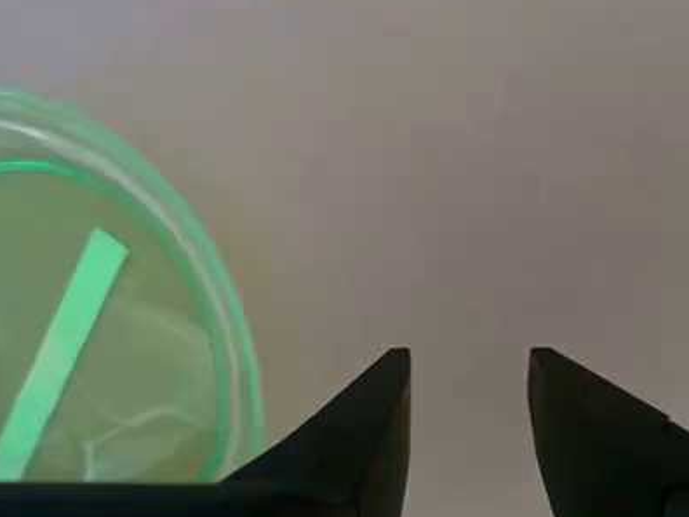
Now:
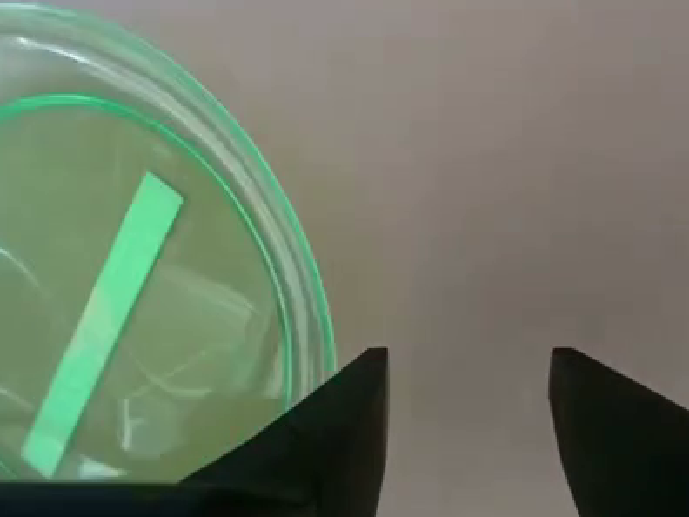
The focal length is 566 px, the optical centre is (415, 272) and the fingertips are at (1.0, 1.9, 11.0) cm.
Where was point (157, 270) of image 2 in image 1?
[107, 311]
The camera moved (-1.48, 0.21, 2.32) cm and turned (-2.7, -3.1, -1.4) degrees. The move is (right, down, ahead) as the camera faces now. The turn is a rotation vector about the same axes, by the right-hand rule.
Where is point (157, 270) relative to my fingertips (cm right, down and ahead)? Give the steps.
In image 1: (107, 311)
Lens distortion: small, but the parallax is too slight for a reliable depth
Estimated depth: about 13.6 cm
Right of the camera = (x - centre x) * depth / focal length = (157 - 415) * 13.6 / 566 = -6.2 cm
Down from the camera = (y - centre y) * depth / focal length = (270 - 272) * 13.6 / 566 = 0.0 cm
Offset = (right, down, depth) - fingertips = (-6.2, 0.0, 13.6) - (1.0, 1.9, 11.0) = (-7.2, -1.9, 2.6) cm
If I closed now, would that point be between the fingertips? no
